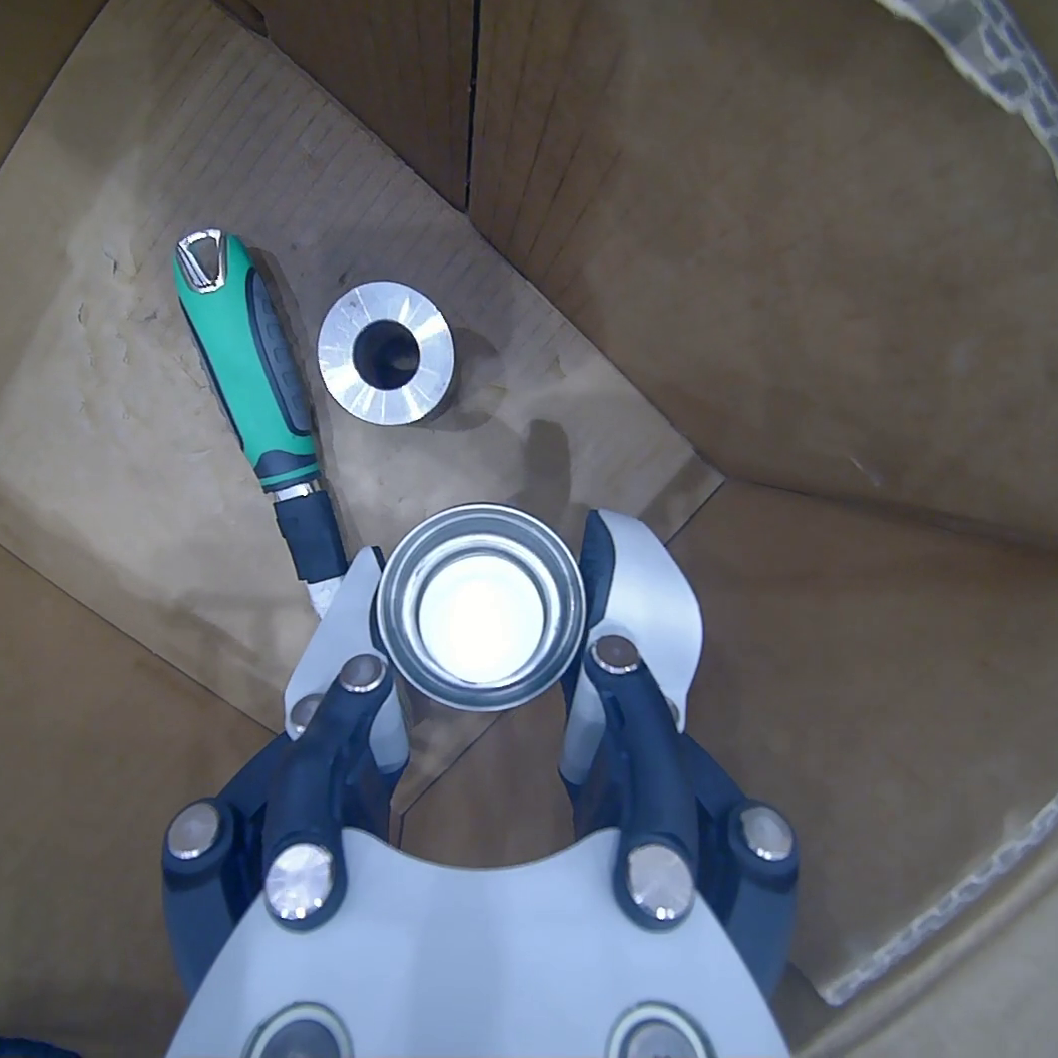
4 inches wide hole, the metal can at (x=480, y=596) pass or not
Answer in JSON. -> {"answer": true}
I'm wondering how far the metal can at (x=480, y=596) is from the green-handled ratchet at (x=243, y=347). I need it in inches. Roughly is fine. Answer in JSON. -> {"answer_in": 5}
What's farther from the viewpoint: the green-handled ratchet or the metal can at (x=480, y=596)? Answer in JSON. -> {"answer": "green-handled ratchet"}
